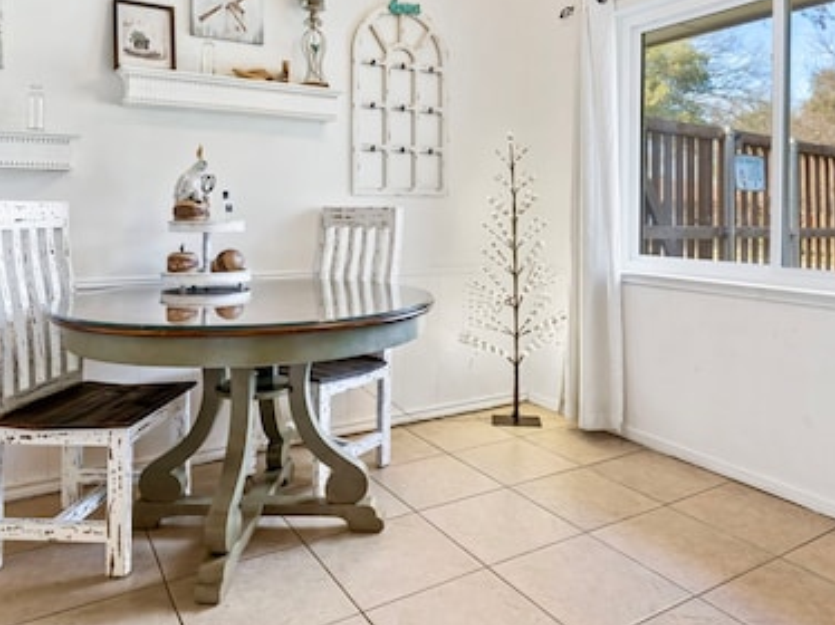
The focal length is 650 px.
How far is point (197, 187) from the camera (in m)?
2.465
